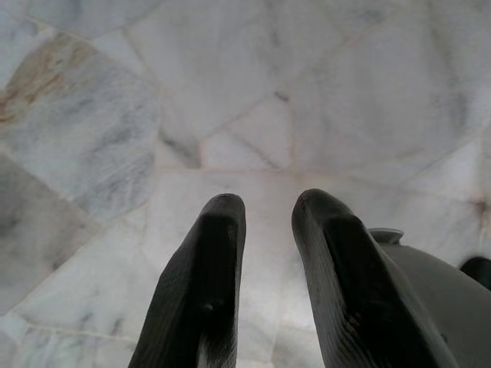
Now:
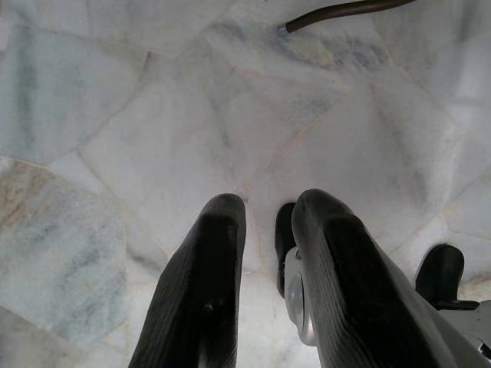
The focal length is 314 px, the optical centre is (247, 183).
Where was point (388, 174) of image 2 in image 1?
[432, 93]
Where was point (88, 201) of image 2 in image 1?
[127, 80]
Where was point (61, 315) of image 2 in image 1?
[84, 188]
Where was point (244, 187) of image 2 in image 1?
[286, 86]
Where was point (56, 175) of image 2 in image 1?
[99, 51]
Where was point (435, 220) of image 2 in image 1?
[472, 145]
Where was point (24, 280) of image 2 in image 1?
[52, 149]
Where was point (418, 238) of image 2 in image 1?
[452, 160]
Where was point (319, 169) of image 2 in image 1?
[363, 79]
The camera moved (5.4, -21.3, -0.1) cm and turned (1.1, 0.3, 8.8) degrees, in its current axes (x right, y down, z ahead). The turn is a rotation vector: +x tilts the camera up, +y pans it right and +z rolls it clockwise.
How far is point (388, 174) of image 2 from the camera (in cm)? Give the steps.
In image 1: (432, 93)
Lens distortion: small
With the camera's turn undone = (432, 93) rotated by (-1.1, -0.3, -8.8) degrees = (413, 73)
Parallax in y = 73 - 174 = -101 px
Pixels from centre = 73 - 183 = -110 px
Depth = (focal length × move down - pixels from centre × move ahead) / parallax = (314 × (-21.3) - (-110) × (-0.1)) / (-101) = (-6688.2 - 11) / (-101) = -6699.2 / (-101) = 66.3 cm
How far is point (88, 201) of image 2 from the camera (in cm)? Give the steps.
In image 1: (127, 80)
Lens distortion: small
With the camera's turn undone = (127, 80) rotated by (-1.1, -0.3, -8.8) degrees = (112, 106)
Parallax in y = 106 - 201 = -95 px
Pixels from centre = 106 - 183 = -77 px
Depth = (focal length × move down - pixels from centre × move ahead) / parallax = (314 × (-21.3) - (-77) × (-0.1)) / (-95) = (-6688.2 - 7.7) / (-95) = -6695.9 / (-95) = 70.5 cm
